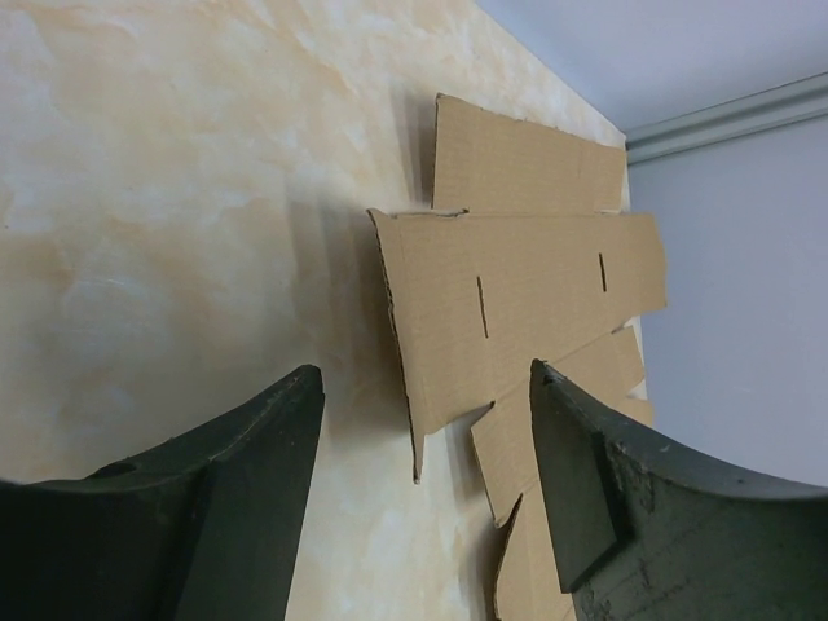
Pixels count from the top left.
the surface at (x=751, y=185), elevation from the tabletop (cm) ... 9
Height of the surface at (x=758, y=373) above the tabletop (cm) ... 8
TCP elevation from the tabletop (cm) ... 4
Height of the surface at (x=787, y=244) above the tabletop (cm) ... 11
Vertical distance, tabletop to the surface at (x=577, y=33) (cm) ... 2
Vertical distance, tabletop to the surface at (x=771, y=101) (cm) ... 11
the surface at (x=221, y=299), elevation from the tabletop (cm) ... 0
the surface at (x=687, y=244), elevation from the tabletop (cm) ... 3
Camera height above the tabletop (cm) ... 13
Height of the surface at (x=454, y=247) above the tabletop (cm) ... 0
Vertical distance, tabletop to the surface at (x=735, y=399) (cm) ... 6
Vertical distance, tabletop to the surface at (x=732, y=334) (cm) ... 6
